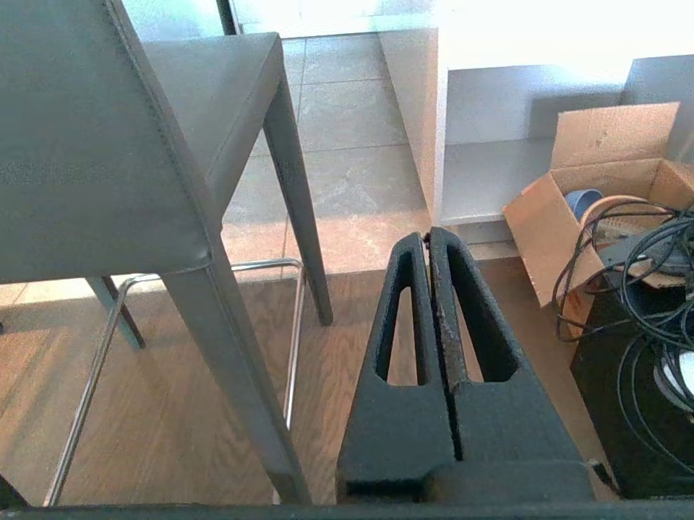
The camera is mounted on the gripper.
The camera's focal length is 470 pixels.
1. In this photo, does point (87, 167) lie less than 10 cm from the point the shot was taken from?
no
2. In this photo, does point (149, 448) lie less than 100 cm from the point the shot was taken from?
yes
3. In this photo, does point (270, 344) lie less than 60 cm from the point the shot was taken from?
no
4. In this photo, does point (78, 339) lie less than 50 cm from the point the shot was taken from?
no
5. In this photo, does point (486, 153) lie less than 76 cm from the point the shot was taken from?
no
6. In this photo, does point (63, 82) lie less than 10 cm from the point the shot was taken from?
no
